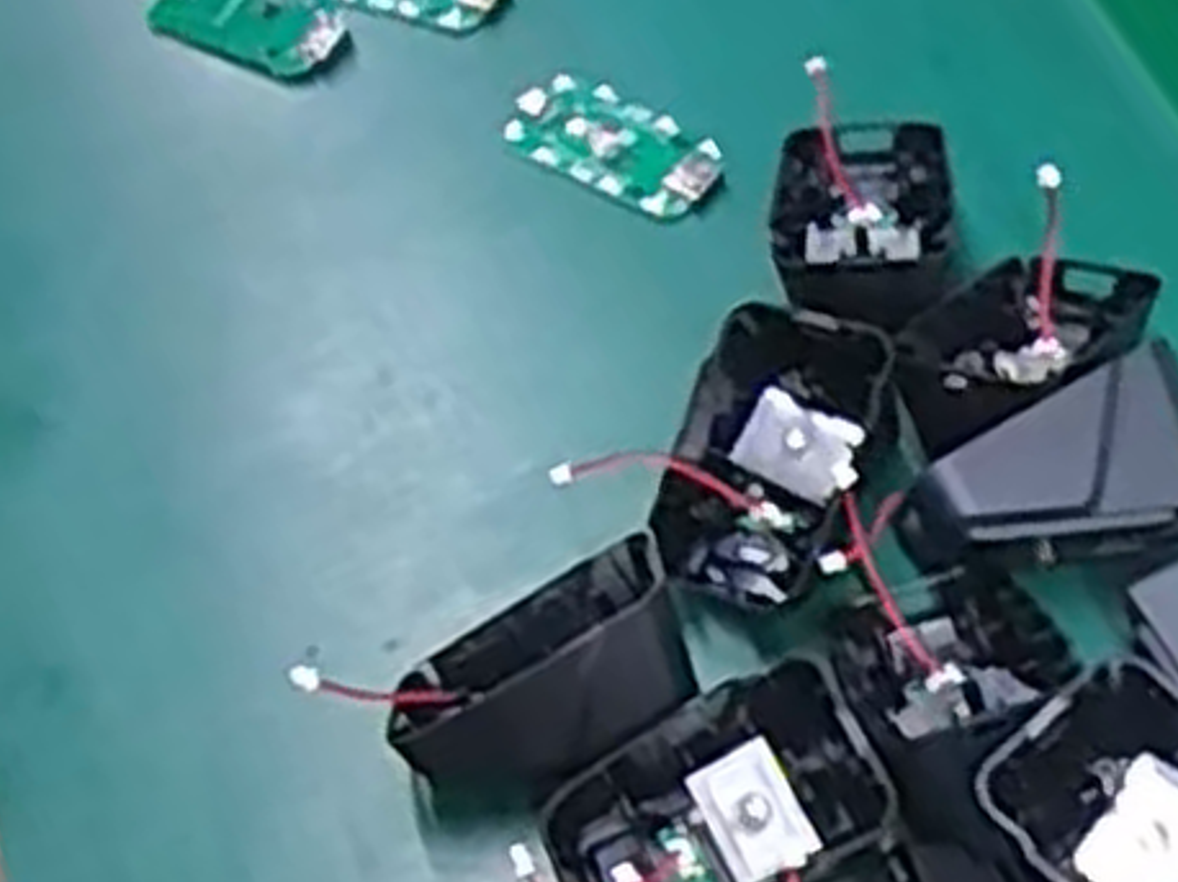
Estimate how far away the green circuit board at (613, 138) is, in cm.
52.4
